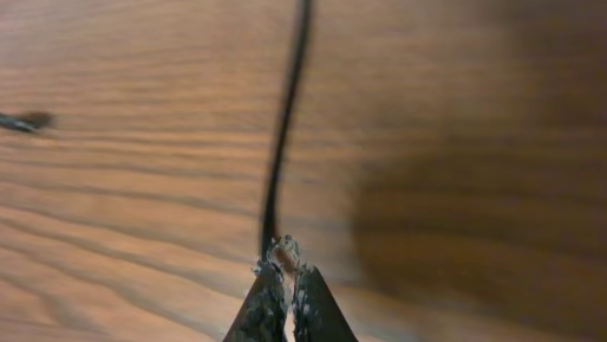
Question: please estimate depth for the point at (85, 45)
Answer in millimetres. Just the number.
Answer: 200

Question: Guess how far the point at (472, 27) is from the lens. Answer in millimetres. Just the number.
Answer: 146

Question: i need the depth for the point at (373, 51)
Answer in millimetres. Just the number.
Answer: 155

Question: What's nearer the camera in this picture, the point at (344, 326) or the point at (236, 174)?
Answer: point at (344, 326)

